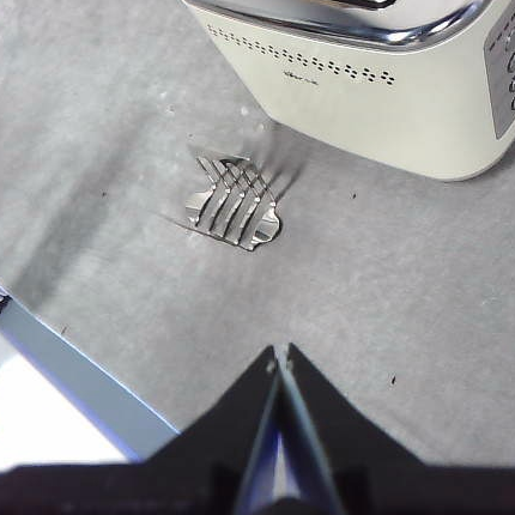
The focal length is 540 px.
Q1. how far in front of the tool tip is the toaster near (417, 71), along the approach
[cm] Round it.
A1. 23 cm.

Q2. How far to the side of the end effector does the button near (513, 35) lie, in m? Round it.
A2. Right 0.14 m.

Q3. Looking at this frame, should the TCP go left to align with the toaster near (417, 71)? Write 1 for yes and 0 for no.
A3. 0

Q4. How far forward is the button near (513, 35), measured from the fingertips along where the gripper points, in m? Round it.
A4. 0.25 m.

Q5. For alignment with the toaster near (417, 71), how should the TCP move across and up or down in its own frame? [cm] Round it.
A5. Right 8 cm, up 6 cm.

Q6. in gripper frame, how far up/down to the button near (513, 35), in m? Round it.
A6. Up 0.08 m.

